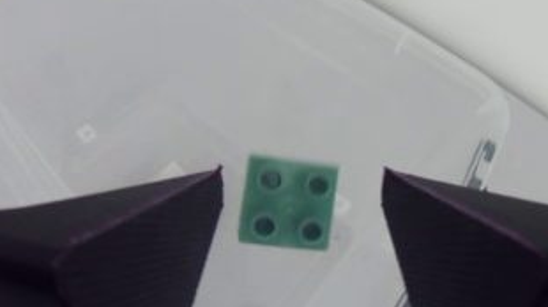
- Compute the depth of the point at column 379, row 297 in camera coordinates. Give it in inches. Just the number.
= 11.7
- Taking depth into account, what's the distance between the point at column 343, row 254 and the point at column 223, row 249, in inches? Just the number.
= 3.7
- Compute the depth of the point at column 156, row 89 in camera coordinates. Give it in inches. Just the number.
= 14.9
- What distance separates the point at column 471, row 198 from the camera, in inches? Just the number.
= 3.2
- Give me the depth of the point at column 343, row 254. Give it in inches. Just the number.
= 12.4
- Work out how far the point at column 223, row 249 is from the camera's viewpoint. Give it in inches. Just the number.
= 12.1
